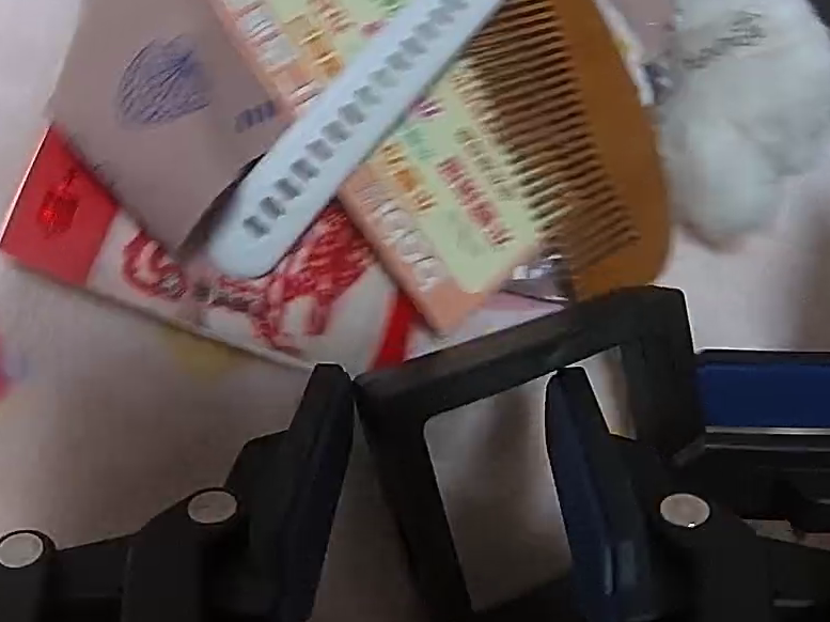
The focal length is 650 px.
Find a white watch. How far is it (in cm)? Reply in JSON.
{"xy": [439, 24], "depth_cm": 13.1}
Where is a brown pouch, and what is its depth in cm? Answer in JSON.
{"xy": [161, 77], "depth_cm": 10.6}
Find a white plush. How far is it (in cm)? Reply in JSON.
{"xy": [749, 98], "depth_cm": 15.1}
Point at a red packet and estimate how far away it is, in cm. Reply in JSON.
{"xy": [76, 216], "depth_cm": 10.3}
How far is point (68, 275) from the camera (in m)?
0.100
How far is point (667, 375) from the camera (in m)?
0.119
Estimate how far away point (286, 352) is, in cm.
11.7
